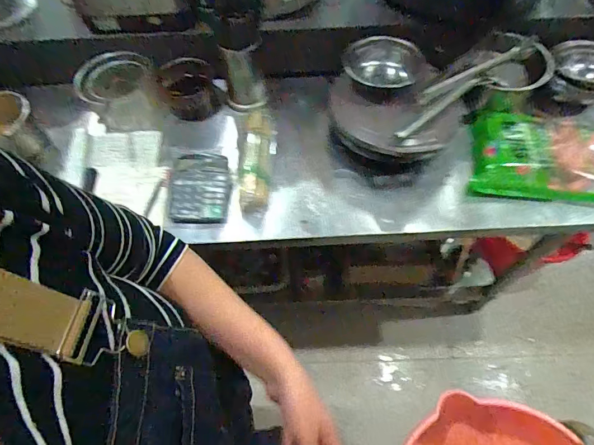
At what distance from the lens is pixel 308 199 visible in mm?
762

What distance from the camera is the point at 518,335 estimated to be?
129.3 centimetres

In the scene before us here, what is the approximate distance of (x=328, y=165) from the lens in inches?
31.84

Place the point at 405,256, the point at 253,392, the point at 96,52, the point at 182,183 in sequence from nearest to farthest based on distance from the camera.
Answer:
the point at 253,392, the point at 182,183, the point at 96,52, the point at 405,256

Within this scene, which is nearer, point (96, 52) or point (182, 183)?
point (182, 183)

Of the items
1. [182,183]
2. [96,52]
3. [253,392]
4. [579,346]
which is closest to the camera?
[253,392]

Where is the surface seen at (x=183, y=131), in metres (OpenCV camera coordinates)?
(-0.284, -0.227, 0.917)

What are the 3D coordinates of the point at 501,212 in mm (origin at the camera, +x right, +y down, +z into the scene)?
(402, -20, 724)

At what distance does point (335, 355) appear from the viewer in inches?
50.02

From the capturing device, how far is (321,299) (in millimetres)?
1212

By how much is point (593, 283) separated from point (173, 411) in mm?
1612

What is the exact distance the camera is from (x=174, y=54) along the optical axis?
2.828 ft

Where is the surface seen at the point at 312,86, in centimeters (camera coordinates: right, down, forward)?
(3.8, -32.7, 88.2)

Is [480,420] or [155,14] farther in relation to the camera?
[155,14]

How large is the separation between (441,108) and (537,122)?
27.0cm

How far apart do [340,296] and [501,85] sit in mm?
744

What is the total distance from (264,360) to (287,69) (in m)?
0.691

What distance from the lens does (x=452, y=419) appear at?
1.425 feet

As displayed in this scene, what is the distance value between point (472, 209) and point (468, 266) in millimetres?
489

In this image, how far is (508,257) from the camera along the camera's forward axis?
112.8cm

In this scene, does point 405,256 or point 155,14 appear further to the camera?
point 405,256

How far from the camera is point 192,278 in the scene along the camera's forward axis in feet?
1.378

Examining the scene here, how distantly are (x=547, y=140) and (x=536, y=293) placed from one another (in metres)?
0.787
